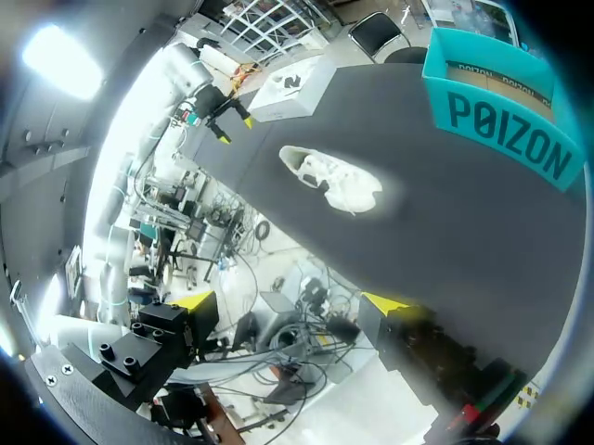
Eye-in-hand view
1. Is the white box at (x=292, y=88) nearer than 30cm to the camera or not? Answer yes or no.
No
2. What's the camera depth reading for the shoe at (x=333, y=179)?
41.3cm
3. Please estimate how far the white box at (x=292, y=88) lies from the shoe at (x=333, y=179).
62.1cm
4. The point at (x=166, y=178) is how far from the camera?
377.0cm
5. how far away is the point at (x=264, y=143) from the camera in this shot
80.8cm
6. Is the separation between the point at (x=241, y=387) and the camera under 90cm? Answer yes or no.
No
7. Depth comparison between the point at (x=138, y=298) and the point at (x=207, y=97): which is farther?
The point at (x=138, y=298)
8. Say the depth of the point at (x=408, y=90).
39.1cm
